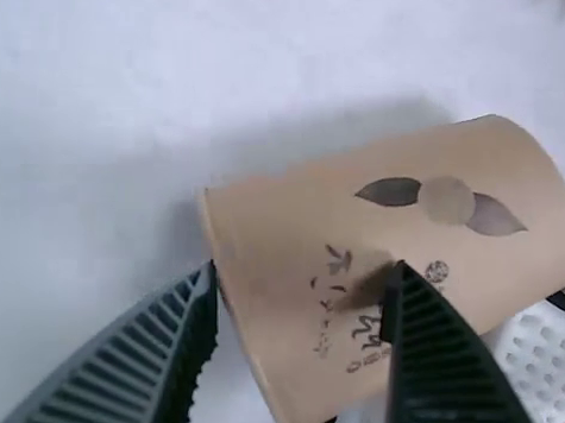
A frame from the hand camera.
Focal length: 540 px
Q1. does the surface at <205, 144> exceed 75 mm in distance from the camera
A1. yes

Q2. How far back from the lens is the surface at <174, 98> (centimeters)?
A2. 16.2 cm, roughly.

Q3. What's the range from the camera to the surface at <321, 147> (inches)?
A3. Close to 7.0 in.

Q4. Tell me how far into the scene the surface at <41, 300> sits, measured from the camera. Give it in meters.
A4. Its depth is about 0.191 m.

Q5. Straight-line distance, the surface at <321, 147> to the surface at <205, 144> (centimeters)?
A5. My estimate is 3.8 cm.

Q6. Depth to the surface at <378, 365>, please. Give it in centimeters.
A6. Its depth is about 14.0 cm.

